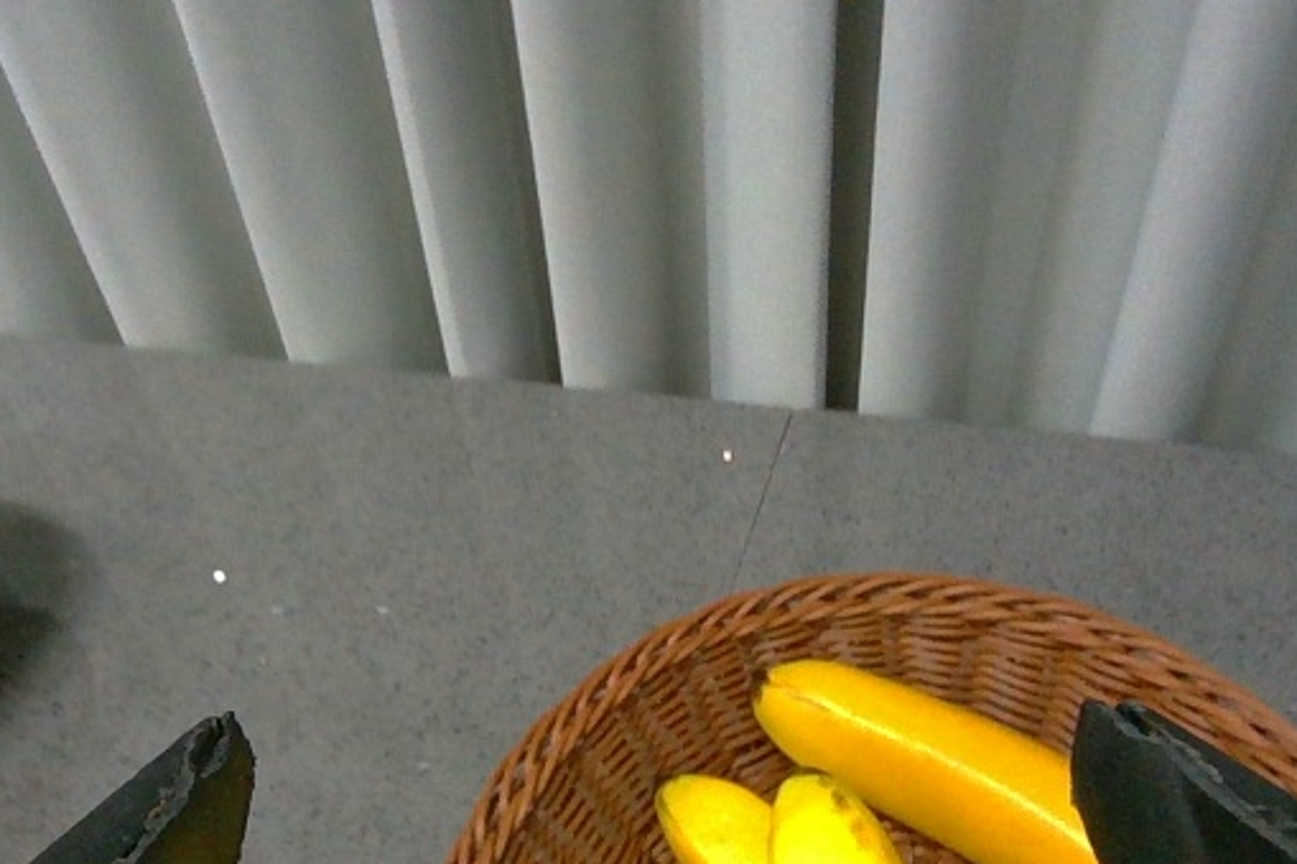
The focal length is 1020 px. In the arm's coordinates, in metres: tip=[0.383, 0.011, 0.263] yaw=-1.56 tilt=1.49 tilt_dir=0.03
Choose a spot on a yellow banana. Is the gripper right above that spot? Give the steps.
Yellow banana: at (933, 763)
Where the gripper would land: below the picture
Offset right in the picture ≈ 0.089 m
Offset up in the picture ≈ 0.140 m
Picture right, in the arm's axes = (cos(yaw), sin(yaw)) = (cos(-1.56), sin(-1.56)) = (0.011, -1.000)
Picture up, in the arm's axes = (-sin(yaw), cos(yaw)) = (1.000, 0.011)
Move = offset right × picture right + offset up × picture up = 0.089 × (0.011, -1.000) + 0.140 × (1.000, 0.011) = (0.141, -0.087) m
New position = tip + move = (0.383, 0.011) + (0.141, -0.087) = (0.524, -0.076) m
Distance to move = √(0.141² + (-0.087)²) = 0.166 m
Lined up (within 0.02 m)? 0.166 ≥ 0.02, so no
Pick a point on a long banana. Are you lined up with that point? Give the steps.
Long banana: at (717, 824)
Where the gripper would land: below the picture
Offset right in the picture ≈ 0.021 m
Offset up in the picture ≈ 0.129 m
Picture right, in the arm's axes = (cos(yaw), sin(yaw)) = (cos(-1.56), sin(-1.56)) = (0.011, -1.000)
Picture up, in the arm's axes = (-sin(yaw), cos(yaw)) = (1.000, 0.011)
Move = offset right × picture right + offset up × picture up = 0.021 × (0.011, -1.000) + 0.129 × (1.000, 0.011) = (0.129, -0.020) m
New position = tip + move = (0.383, 0.011) + (0.129, -0.020) = (0.512, -0.009) m
Distance to move = √(0.129² + (-0.020)²) = 0.131 m
Lined up (within 0.02 m)? 0.131 ≥ 0.02, so no
